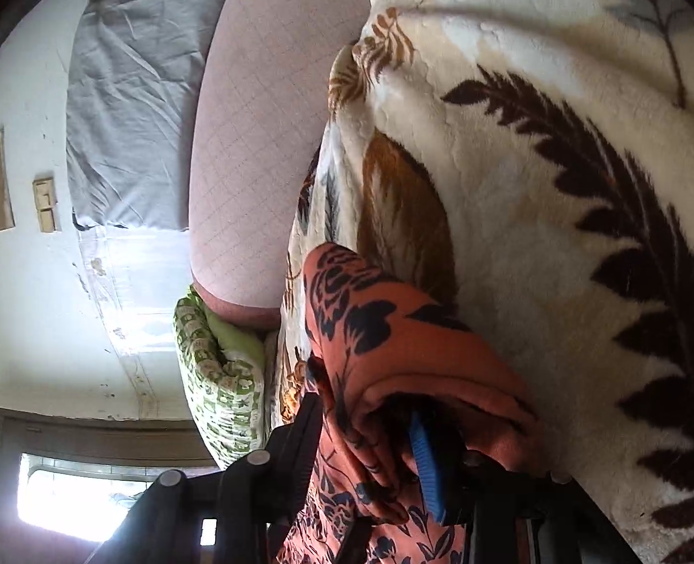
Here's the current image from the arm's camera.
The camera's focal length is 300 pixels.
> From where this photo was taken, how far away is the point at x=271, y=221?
Roughly 17.6 in.
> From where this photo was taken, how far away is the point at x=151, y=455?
Roughly 38.5 in.
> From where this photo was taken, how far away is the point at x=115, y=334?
Roughly 33.5 in.
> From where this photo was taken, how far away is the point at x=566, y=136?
Roughly 2.9 in.
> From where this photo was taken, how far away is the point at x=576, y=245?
Roughly 3.0 in.
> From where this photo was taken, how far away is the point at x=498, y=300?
Roughly 4.3 in.
